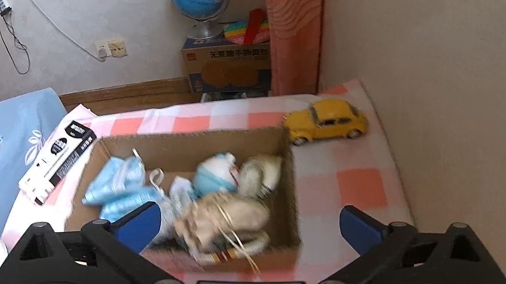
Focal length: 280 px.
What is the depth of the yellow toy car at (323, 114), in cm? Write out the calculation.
Real size ≈ 5.3 cm
Endpoints: (322, 99), (327, 139)
Size in the image = sqrt((327 - 322)^2 + (139 - 99)^2) = 40 px
Depth = focal length * real size / size in the image = 280 * 5.3 / 40 = 37.1 cm
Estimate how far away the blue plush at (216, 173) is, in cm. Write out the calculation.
Real size ≈ 4.6 cm
Endpoints: (193, 177), (237, 171)
Size in the image = sqrt((237 - 193)^2 + (177 - 171)^2) = 44 px
Depth = focal length * real size / size in the image = 280 * 4.6 / 44 = 29.3 cm
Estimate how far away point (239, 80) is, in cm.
103.8
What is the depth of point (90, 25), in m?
1.07
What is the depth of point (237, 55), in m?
0.95
